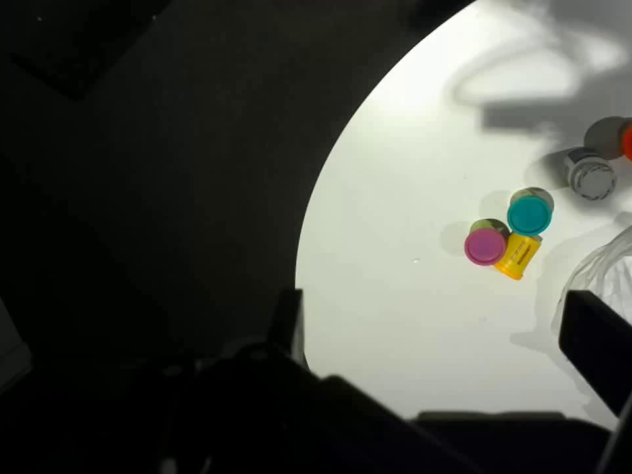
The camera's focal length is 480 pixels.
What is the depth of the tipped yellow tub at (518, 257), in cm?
60.8
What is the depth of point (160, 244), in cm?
182.0
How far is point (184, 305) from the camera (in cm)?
191.2
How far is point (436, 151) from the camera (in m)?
0.638
